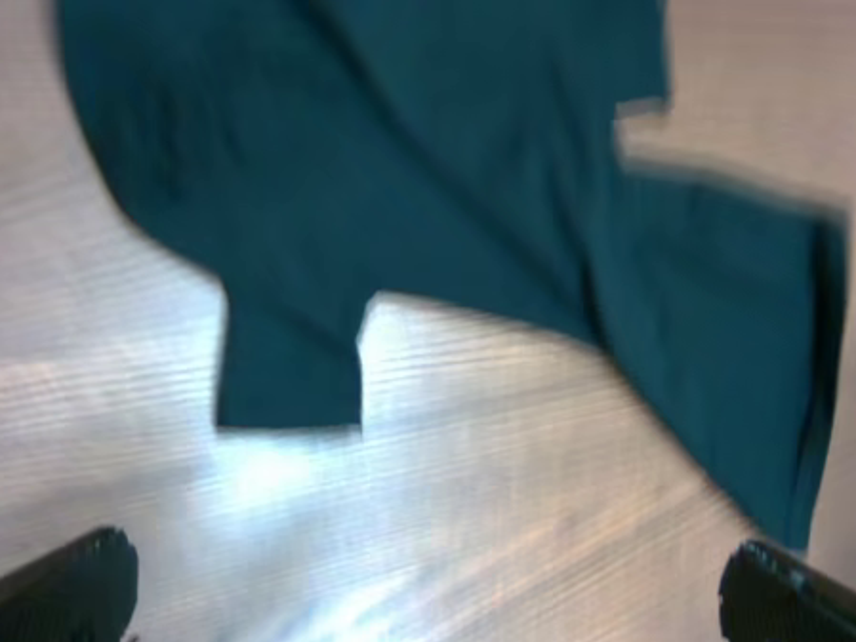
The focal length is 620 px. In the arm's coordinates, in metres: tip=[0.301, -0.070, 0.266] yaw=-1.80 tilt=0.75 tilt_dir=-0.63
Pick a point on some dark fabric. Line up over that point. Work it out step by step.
Dark fabric: at (351, 143)
Spot straight below the gripper: (262, 504)
Error right in the picture ≈ 0.040 m
Error up in the picture ≈ 0.229 m
Picture right, in the arm's axes = (cos(yaw), sin(yaw)) = (cos(-1.80), sin(-1.80)) = (-0.227, -0.974)
Picture up, in the arm's axes = (-sin(yaw), cos(yaw)) = (0.974, -0.227)
Move = error right * picture right + error up * picture up = 0.040 * (-0.227, -0.974) + 0.229 * (0.974, -0.227) = (0.214, -0.091) m
Goal = tip + move = (0.301, -0.070) + (0.214, -0.091) = (0.515, -0.161) m
Length of the move = sqrt(0.214^2 + (-0.091)^2) = 0.233 m
Already lined up (within 0.02 m)? 0.233 >= 0.02, so no
